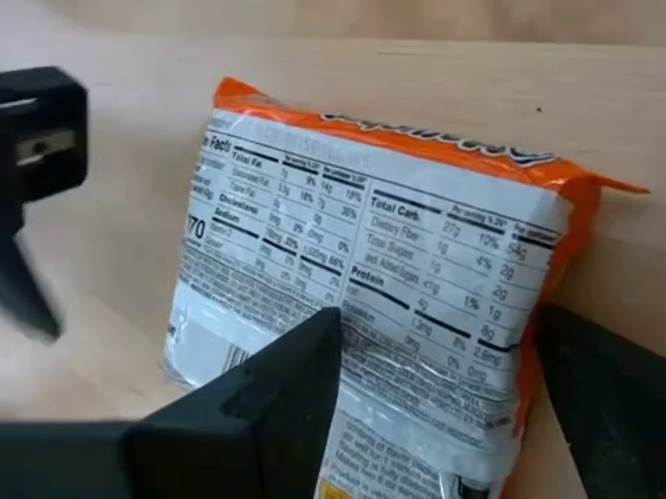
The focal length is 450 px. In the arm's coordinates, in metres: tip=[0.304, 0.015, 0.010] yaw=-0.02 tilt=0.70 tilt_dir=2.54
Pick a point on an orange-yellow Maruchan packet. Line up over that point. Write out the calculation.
Orange-yellow Maruchan packet: pixel (404, 223)
Going straight down, the gripper lands at: (442, 327)
Gap right in the image ≈ -0.002 m
Gap up in the image ≈ 0.024 m
Image right, in the arm's axes = (cos(yaw), sin(yaw)) = (cos(-0.02), sin(-0.02)) = (1.000, -0.020)
Image up, in the arm's axes = (-sin(yaw), cos(yaw)) = (0.020, 1.000)
Move = gap right × image right + gap up × image up = -0.002 × (1.000, -0.020) + 0.024 × (0.020, 1.000) = (-0.002, 0.024) m
Target = tip + move = (0.304, 0.015) + (-0.002, 0.024) = (0.302, 0.039) m
Length of the move = √((-0.002)² + 0.024²) = 0.024 m
Lined up before moving (within 0.02 m)? 0.024 ≥ 0.02, so no
